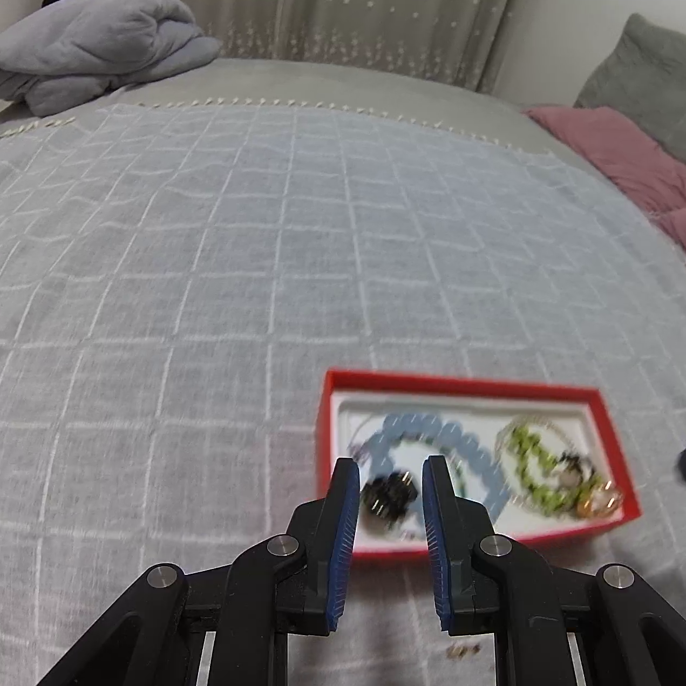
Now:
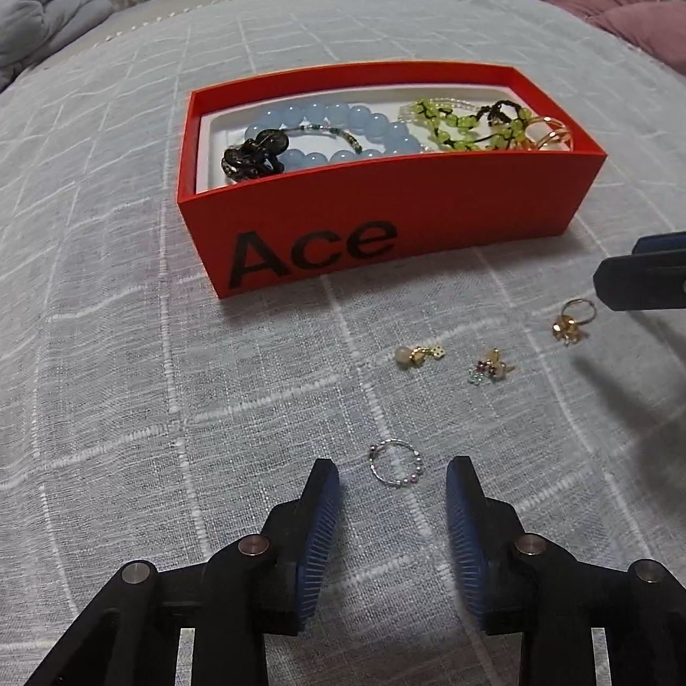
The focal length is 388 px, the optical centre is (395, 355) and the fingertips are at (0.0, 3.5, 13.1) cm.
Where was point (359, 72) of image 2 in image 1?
[476, 385]
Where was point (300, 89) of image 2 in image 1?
[421, 389]
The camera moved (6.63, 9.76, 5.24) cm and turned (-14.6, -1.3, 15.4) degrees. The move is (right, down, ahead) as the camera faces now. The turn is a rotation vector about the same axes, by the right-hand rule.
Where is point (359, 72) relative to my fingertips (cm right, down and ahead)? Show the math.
Match in image 1: (476, 385)
Lens distortion: too large to triangulate
Estimated depth ≈ 16.4 cm
Right of the camera ≈ -1.9 cm
Down from the camera ≈ -15.0 cm
From the fingertips = (right, down, depth) - fingertips = (-1.9, -15.0, 16.4) - (0.0, 3.5, 13.1) = (-1.9, -18.5, 3.3) cm
Would the fingertips close on that exact spot? no
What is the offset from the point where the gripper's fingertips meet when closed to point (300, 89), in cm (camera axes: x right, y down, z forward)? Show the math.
Match in image 1: (421, 389)
Lens distortion: too large to triangulate
Estimated depth ≈ 16.3 cm
Right of the camera ≈ -4.9 cm
Down from the camera ≈ -13.9 cm
From the fingertips = (right, down, depth) - fingertips = (-4.9, -13.9, 16.3) - (0.0, 3.5, 13.1) = (-4.9, -17.4, 3.2) cm
Would the fingertips close on that exact spot? no
